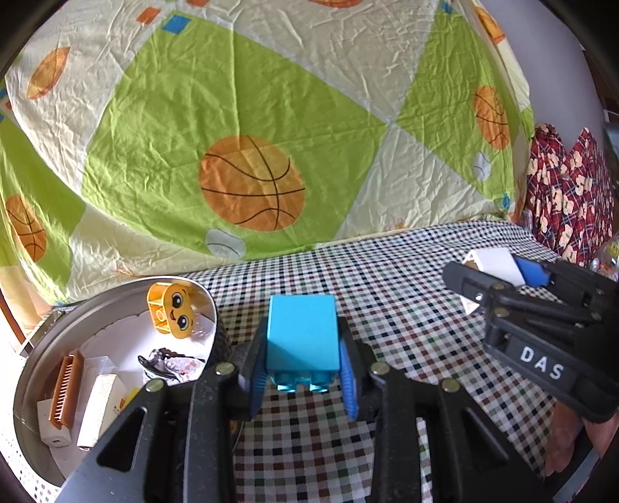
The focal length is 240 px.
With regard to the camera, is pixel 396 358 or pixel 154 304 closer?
pixel 396 358

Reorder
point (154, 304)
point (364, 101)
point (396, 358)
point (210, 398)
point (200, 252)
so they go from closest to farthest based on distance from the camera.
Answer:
point (210, 398)
point (396, 358)
point (154, 304)
point (364, 101)
point (200, 252)

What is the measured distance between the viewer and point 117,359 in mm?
200

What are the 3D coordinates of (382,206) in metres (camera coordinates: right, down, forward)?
(0.145, -0.105, 0.403)

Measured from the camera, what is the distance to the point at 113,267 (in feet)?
1.117

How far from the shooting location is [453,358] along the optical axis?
6.82 inches

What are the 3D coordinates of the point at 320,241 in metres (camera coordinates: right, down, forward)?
(0.032, -0.040, 0.415)

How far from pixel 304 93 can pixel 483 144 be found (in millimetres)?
403

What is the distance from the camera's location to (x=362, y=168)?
14.00 inches

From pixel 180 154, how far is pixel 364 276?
31.7 cm

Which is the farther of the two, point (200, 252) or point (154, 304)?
point (200, 252)

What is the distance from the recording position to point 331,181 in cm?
35.6

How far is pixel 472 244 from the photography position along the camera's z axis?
0.351 m

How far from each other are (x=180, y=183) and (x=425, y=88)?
17.89 inches

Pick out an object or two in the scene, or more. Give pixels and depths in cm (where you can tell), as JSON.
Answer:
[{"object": "tin", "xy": [34, 372]}, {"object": "comb", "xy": [65, 390]}, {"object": "yellow face block", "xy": [176, 311], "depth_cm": 22.2}]

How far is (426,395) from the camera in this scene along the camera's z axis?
65mm

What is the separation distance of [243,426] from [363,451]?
0.299 ft

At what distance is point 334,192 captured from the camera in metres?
0.368
